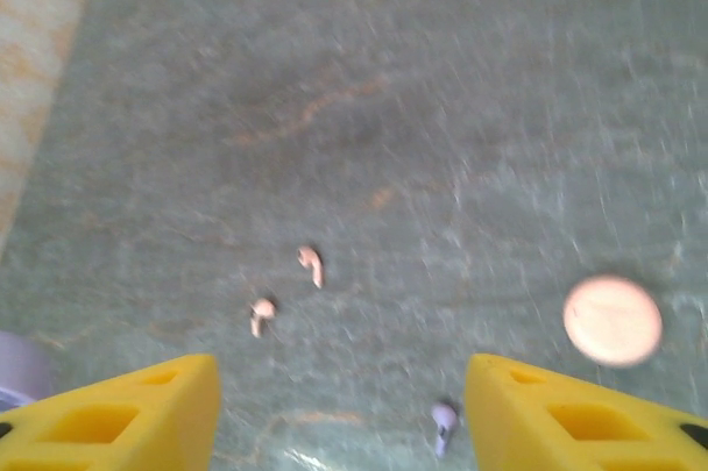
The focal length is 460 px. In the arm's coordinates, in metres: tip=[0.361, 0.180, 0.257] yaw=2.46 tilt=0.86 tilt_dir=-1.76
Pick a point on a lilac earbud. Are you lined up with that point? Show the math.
Lilac earbud: pixel (445, 416)
Spot straight below the gripper: (518, 345)
Error right in the picture ≈ -0.050 m
Error up in the picture ≈ -0.046 m
Picture right, in the arm's axes = (cos(yaw), sin(yaw)) = (cos(2.46), sin(2.46)) = (-0.777, 0.630)
Picture up, in the arm's axes = (-sin(yaw), cos(yaw)) = (-0.630, -0.777)
Move = error right × picture right + error up × picture up = -0.050 × (-0.777, 0.630) + (-0.046) × (-0.630, -0.777) = (0.068, 0.004) m
New position = tip + move = (0.361, 0.180) + (0.068, 0.004) = (0.429, 0.184) m
Distance to move = √(0.068² + 0.004²) = 0.068 m
Lined up (within 0.02 m)? 0.068 ≥ 0.02, so no
